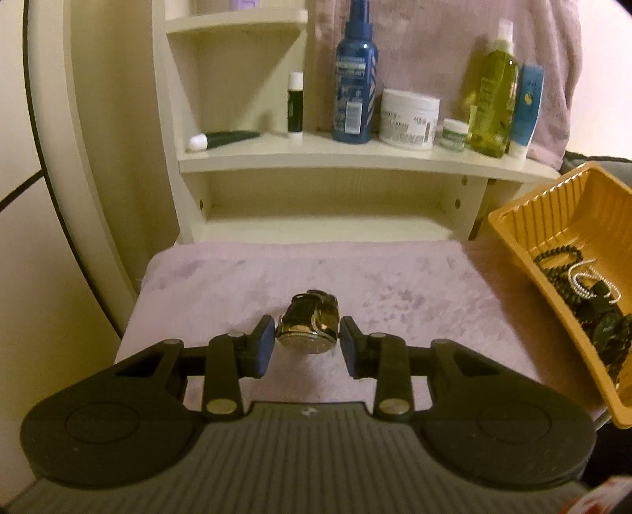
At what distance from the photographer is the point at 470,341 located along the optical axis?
0.201 m

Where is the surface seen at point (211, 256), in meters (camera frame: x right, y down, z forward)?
(-0.094, 0.007, 0.275)

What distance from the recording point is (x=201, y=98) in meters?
0.287

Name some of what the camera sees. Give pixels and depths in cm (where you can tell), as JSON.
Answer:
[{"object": "cream shelf", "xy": [356, 162], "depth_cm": 25.8}, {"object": "gold-cased watch", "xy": [308, 328]}, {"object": "tray", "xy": [525, 222], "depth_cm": 27.4}, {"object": "pink towel", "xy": [395, 285], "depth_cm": 25.3}]

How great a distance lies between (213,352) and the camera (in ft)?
0.279

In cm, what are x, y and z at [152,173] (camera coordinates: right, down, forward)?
(-20.6, -10.0, 34.1)

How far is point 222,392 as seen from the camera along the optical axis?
65mm

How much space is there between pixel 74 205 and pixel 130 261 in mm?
146

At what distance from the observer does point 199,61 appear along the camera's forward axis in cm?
25.8

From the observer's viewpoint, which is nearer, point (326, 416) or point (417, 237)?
point (326, 416)

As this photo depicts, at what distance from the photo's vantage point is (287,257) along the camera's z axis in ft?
0.924

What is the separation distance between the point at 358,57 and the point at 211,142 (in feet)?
0.524

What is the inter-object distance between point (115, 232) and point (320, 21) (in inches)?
15.61

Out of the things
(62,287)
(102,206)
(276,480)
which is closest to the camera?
(276,480)

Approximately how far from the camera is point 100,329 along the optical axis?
390mm

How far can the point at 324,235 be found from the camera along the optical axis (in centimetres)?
32.7

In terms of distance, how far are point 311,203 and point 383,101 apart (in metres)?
0.163

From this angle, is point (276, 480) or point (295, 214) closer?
point (276, 480)
